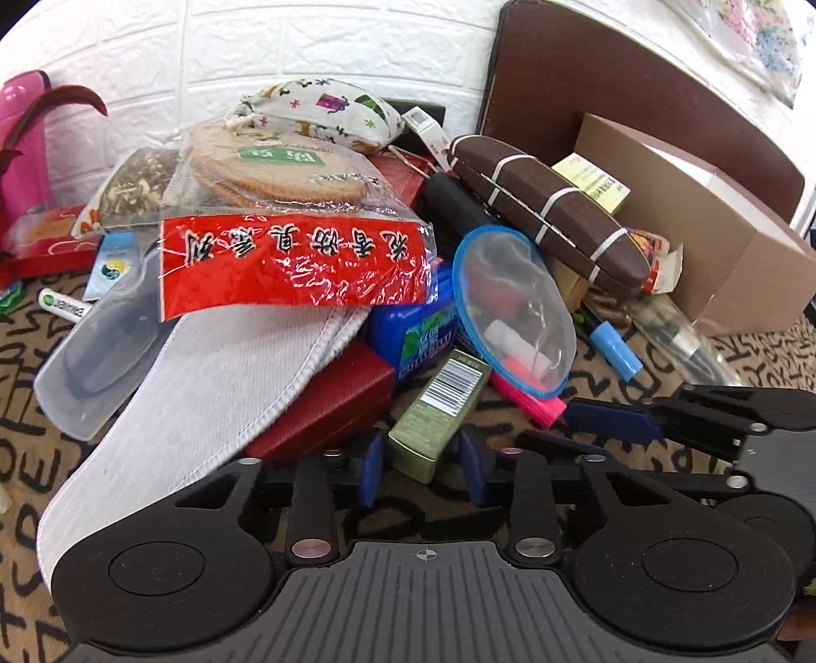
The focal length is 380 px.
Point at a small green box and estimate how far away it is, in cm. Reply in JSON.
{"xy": [421, 436], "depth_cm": 14.8}
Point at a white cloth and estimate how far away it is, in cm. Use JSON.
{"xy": [233, 366], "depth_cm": 13.7}
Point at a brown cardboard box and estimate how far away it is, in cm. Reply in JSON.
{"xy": [723, 279], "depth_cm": 23.5}
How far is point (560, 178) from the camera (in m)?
0.22
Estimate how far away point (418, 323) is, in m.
0.17
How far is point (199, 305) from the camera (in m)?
0.10
